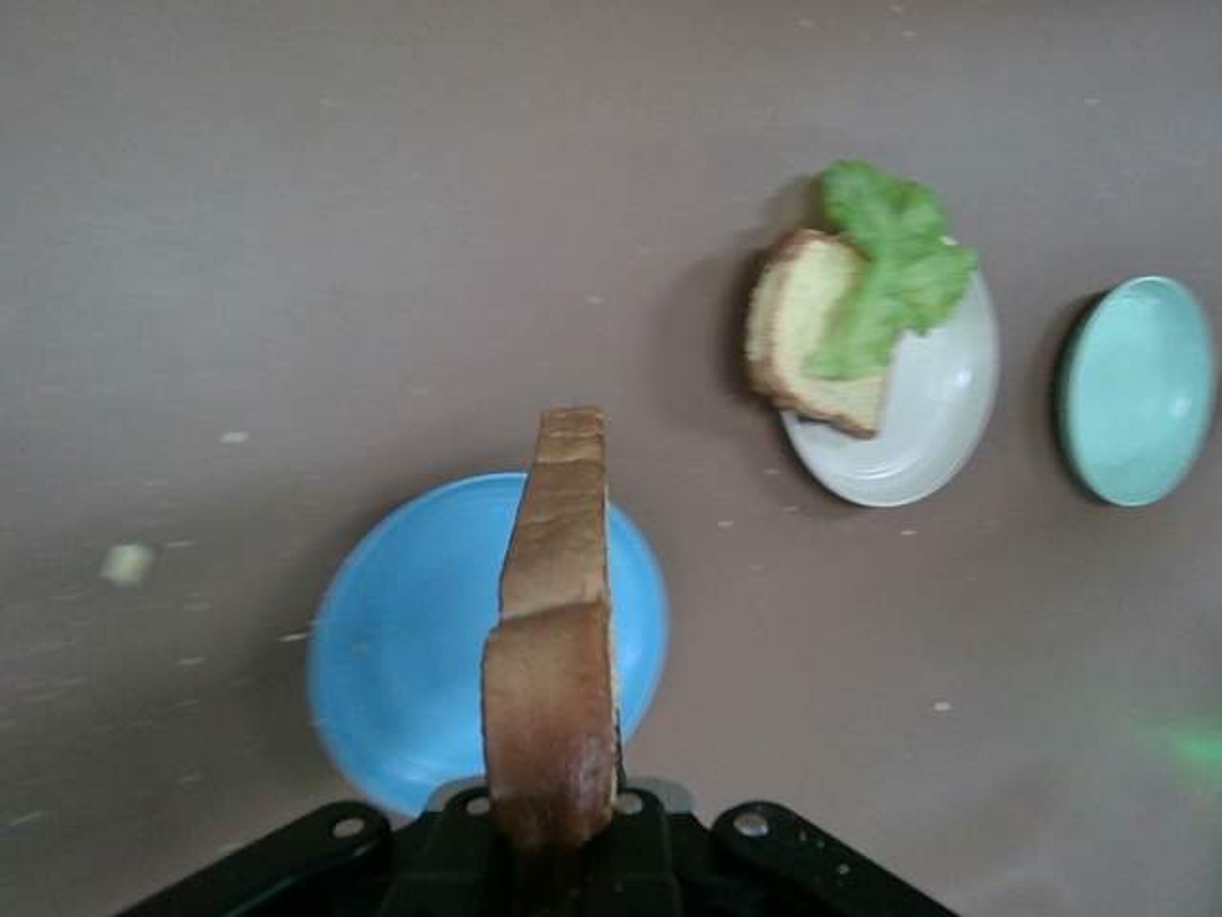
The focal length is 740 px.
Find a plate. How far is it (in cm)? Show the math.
Position in the image: (1138, 371)
Endpoints: (1137, 279), (1137, 505)
Size in the image = 505 - 279 = 226 px
Real size ~ 19.4 cm
Depth = focal length * real size / size in the image = 740 * 19.4 / 226 = 63.5 cm
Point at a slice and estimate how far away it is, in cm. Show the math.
Position in the image: (548, 663)
Endpoints: (492, 634), (610, 630)
Size in the image = sqrt((610 - 492)**2 + (634 - 630)**2) = 118 px
Real size ~ 1.6 cm
Depth = focal length * real size / size in the image = 740 * 1.6 / 118 = 10.0 cm
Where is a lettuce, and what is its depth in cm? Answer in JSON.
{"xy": [913, 281], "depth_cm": 46.8}
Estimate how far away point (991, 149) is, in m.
0.56
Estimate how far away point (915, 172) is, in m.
0.53
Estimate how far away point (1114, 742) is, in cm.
70.7
